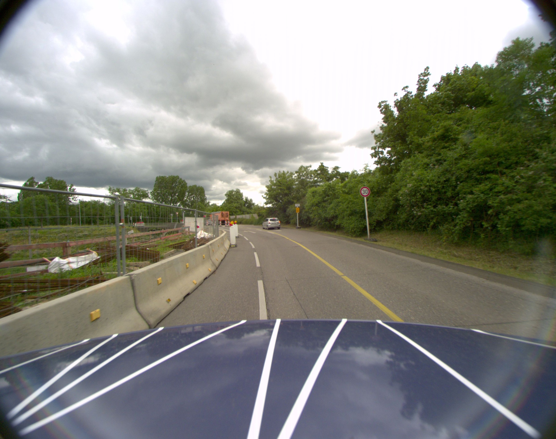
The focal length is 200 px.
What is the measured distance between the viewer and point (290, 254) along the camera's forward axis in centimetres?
899

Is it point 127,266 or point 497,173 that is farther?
point 127,266

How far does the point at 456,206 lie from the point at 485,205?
1136mm

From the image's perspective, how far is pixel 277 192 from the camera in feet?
105

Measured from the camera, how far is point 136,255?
7592mm

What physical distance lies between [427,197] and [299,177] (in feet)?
81.8

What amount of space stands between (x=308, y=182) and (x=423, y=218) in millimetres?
23102

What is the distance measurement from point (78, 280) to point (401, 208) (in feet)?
42.0

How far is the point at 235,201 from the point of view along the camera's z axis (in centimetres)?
7604

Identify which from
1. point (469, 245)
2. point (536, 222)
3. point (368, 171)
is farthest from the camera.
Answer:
point (368, 171)

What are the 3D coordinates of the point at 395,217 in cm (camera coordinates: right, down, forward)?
(672, -25, 1128)

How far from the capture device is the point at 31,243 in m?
38.9

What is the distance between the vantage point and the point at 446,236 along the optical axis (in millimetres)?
7126

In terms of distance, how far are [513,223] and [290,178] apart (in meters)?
34.7

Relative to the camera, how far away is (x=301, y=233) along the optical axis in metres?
19.0

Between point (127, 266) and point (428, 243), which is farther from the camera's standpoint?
point (428, 243)

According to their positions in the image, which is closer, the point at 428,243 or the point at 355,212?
the point at 428,243

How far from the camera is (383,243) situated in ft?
35.2

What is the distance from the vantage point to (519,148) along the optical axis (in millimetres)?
5850

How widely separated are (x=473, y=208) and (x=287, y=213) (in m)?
23.8

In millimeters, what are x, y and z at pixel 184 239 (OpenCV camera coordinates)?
(-7634, 1449, 15701)

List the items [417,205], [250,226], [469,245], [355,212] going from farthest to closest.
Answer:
1. [250,226]
2. [355,212]
3. [417,205]
4. [469,245]

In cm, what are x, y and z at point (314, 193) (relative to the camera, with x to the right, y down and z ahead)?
(384, -309, 2133)
